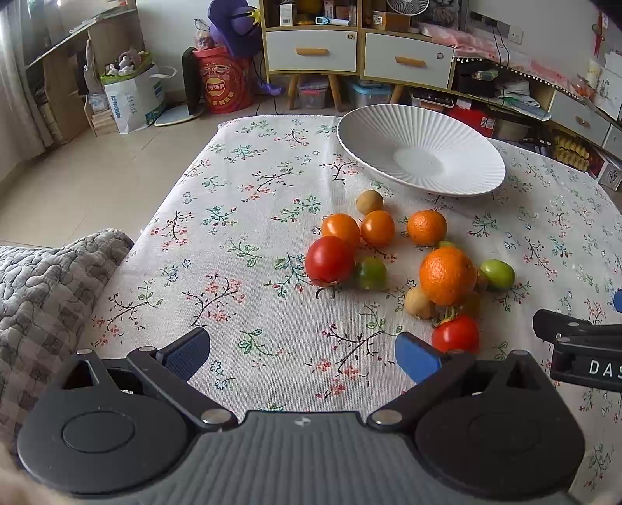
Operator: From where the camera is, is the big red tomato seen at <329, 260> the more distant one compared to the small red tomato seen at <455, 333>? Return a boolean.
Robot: true
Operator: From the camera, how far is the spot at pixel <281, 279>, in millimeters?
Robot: Its depth is about 235 mm.
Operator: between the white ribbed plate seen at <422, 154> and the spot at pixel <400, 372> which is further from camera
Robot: The white ribbed plate seen at <422, 154>, it's more distant.
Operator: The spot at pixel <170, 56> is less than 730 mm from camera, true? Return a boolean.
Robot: false
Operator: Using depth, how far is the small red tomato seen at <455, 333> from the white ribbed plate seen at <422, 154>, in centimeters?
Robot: Straight line: 25.4 cm.
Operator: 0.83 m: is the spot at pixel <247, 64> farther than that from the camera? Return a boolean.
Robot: true
